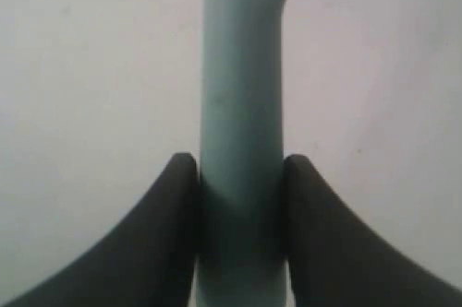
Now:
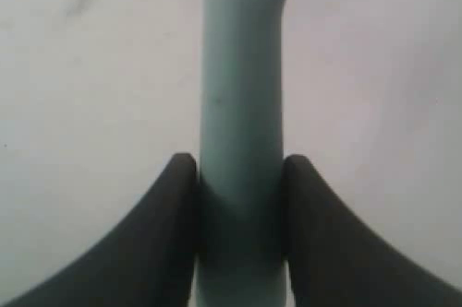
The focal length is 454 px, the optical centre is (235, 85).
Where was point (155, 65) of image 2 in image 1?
[148, 14]
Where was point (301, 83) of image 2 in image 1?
[303, 29]
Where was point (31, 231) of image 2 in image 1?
[29, 189]
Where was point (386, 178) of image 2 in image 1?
[393, 126]
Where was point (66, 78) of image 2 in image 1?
[55, 30]
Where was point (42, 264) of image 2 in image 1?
[42, 220]
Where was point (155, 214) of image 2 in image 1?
on the gripper
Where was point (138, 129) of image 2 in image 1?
[133, 82]
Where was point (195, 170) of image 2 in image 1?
on the gripper
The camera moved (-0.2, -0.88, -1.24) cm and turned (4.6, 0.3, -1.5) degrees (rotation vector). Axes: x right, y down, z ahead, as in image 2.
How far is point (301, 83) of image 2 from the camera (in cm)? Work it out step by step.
Match in image 1: (303, 29)
Lens distortion: small
Without the rotation = (303, 29) rotated by (-4.6, -0.3, 1.5) degrees = (301, 67)
Shift in y = 67 - 83 = -16 px
Pixels from centre = 67 - 85 = -18 px
Depth = (focal length * move down - pixels from centre * move ahead) / shift = (454 * (-0.88) - (-18) * (-1.24)) / (-16) = (-399.52 - 22.32) / (-16) = -421.84 / (-16) = 26.4 cm
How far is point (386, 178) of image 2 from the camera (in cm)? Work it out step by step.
Match in image 1: (393, 126)
Lens distortion: small
Without the rotation = (393, 126) rotated by (-4.6, -0.3, 1.5) degrees = (390, 167)
Shift in y = 167 - 178 = -11 px
Pixels from centre = 167 - 85 = 82 px
Depth = (focal length * move down - pixels from centre * move ahead) / shift = (454 * (-0.88) - 82 * (-1.24)) / (-11) = (-399.52 - (-101.68)) / (-11) = -297.84 / (-11) = 27.1 cm
